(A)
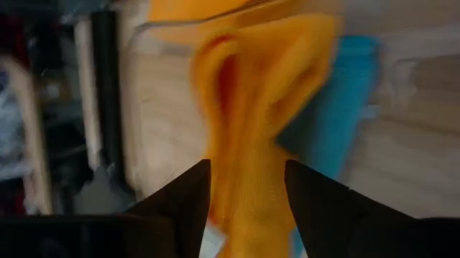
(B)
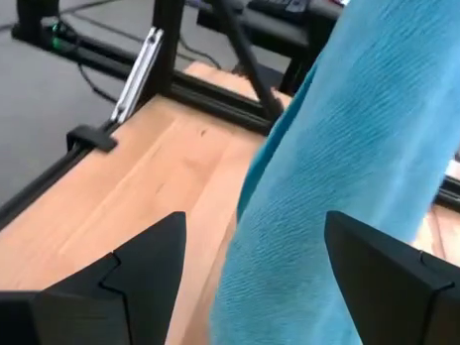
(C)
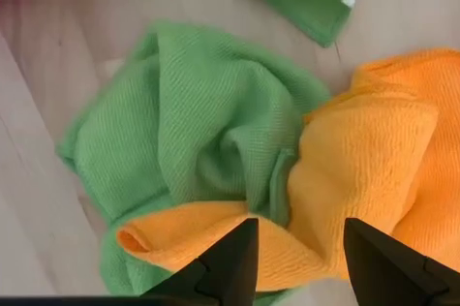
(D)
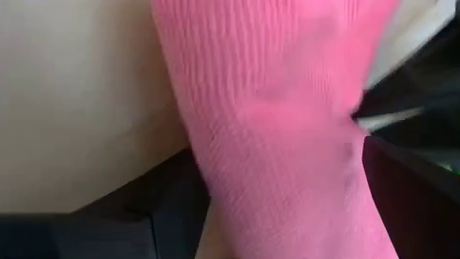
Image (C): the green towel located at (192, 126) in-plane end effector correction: Left: 0.057 m, up: 0.020 m.
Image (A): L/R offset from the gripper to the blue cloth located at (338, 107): Right: 0.061 m.
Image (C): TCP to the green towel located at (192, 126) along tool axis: 0.079 m.
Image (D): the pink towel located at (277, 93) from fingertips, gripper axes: Left: 0.007 m, up: 0.026 m, back: 0.014 m.
